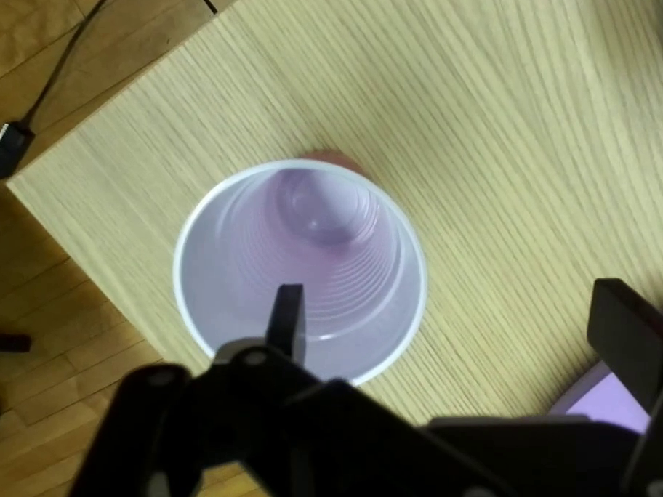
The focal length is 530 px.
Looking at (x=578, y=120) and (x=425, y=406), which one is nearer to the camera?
(x=578, y=120)

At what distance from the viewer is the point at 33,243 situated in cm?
115.3

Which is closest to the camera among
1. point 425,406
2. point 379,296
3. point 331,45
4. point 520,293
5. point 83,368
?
point 379,296

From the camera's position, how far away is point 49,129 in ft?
3.552

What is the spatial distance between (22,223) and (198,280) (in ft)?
3.671

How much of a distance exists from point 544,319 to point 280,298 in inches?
9.04

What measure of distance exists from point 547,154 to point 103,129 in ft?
0.804

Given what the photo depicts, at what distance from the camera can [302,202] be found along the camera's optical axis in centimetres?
30.0

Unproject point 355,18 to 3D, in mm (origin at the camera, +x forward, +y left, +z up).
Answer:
(272, -12, 118)

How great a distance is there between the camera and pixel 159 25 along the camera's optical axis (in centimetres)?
99.8

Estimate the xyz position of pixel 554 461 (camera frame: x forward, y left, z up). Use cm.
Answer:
(8.7, -3.7, -3.5)

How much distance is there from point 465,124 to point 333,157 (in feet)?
0.242

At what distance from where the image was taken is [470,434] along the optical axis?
94 mm

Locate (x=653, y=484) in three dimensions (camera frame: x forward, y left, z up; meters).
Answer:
(0.072, -0.044, -0.032)

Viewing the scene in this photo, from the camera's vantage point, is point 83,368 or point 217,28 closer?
point 217,28

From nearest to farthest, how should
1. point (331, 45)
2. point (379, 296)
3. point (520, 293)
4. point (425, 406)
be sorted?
point (379, 296) → point (331, 45) → point (520, 293) → point (425, 406)

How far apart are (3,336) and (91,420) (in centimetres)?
27.7

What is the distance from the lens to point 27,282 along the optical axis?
1.182 metres

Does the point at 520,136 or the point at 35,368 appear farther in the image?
the point at 35,368

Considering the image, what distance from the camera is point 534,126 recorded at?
0.284 m

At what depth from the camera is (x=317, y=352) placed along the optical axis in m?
0.232

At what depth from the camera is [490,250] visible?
309mm

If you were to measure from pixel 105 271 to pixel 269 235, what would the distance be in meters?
0.120
